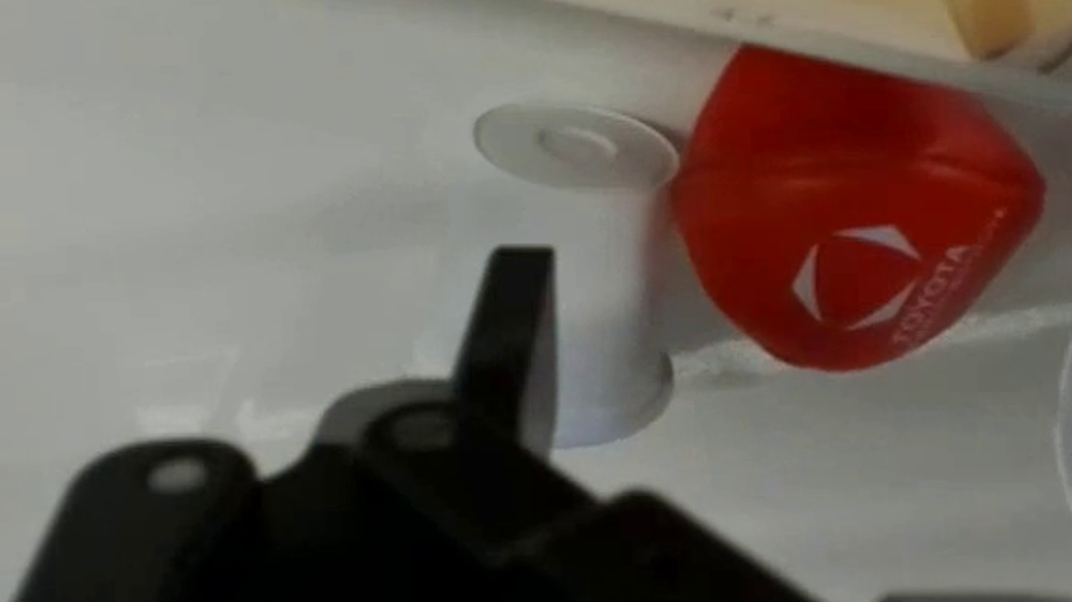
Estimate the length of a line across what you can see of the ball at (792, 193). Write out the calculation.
Actual size ~ 5.4 cm
Edges: (685, 147), (991, 279)
Apparent size = sqrt((991 - 685)**2 + (279 - 147)**2) = 333 px
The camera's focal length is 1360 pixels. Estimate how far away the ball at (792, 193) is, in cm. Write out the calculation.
Distance = focal length * actual size / apparent size = 1360 * 5.4 / 333 = 22.1 cm
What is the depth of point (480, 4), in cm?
23.8
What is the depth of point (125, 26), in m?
0.24
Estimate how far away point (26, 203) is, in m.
0.26
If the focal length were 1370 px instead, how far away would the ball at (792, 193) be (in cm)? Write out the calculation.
Distance = focal length * actual size / apparent size = 1370 * 5.4 / 333 = 22.2 cm
